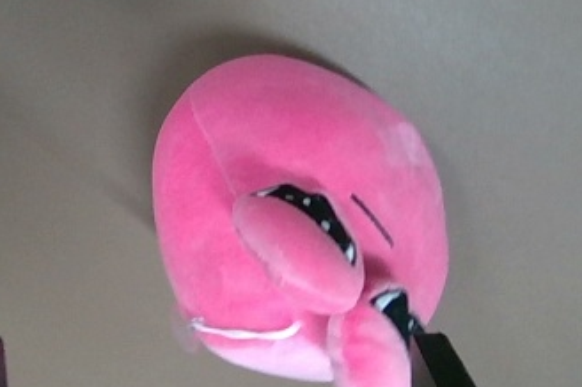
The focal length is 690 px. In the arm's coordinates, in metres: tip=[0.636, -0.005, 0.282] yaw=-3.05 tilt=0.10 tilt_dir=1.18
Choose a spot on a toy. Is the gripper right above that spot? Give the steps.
Toy: pixel (298, 196)
Going straight down, the gripper lands at: (244, 149)
Error right in the image ≈ 0.026 m
Error up in the image ≈ -0.012 m
Image right, in the arm's axes = (cos(yaw), sin(yaw)) = (cos(-3.05), sin(-3.05)) = (-0.996, -0.091)
Image up, in the arm's axes = (-sin(yaw), cos(yaw)) = (0.091, -0.996)
Move = error right × image right + error up × image up = 0.026 × (-0.996, -0.091) + (-0.012) × (0.091, -0.996) = (-0.027, 0.010) m
Goal = tip + move = (0.636, -0.005) + (-0.027, 0.010) = (0.609, 0.005) m
Length of the move = √((-0.027)² + 0.010²) = 0.029 m
Lined up (within 0.02 m)? 0.029 ≥ 0.02, so no
